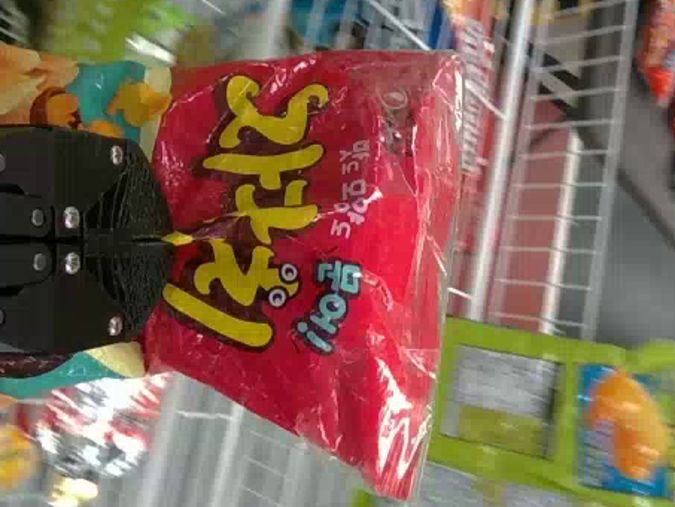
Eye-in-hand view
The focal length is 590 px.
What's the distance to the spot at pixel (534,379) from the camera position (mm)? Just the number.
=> 343
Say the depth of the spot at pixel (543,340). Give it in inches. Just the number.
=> 14
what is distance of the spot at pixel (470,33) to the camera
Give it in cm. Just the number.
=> 48
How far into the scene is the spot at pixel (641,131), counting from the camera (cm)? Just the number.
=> 124
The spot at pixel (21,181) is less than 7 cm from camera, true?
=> no
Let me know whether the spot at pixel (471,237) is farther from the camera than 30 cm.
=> yes
